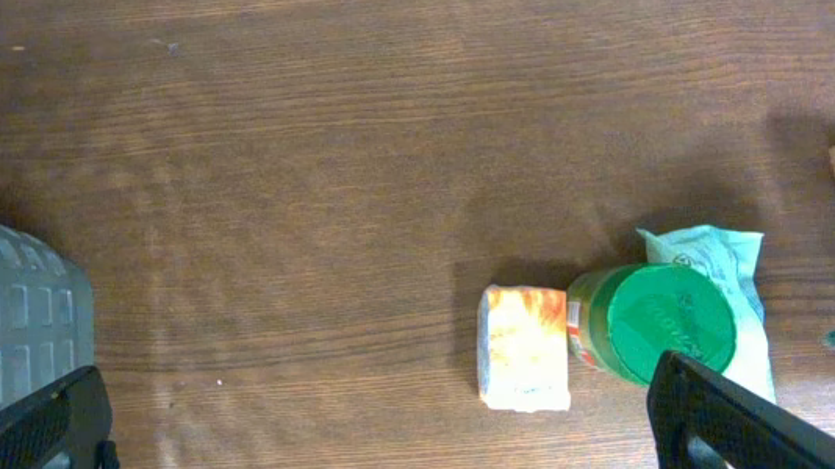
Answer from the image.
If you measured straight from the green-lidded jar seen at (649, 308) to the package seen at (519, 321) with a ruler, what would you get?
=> Approximately 7.9 cm.
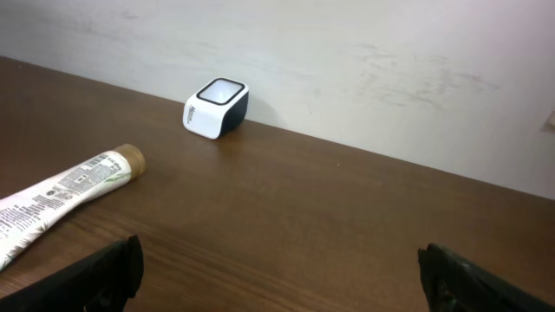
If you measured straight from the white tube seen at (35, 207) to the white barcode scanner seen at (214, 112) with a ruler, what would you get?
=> Approximately 31.0 cm.
